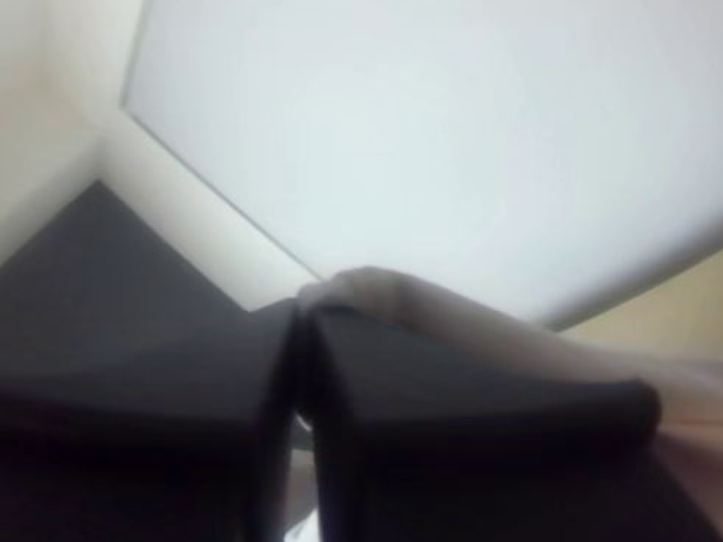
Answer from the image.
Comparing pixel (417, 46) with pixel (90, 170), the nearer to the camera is pixel (417, 46).
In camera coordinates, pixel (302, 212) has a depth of one thousand four hundred thirty-six millimetres.
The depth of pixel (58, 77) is one thousand five hundred thirty-one millimetres.
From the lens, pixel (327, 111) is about one thousand one hundred eleven millimetres away.
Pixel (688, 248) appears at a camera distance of nine hundred twenty-three millimetres.
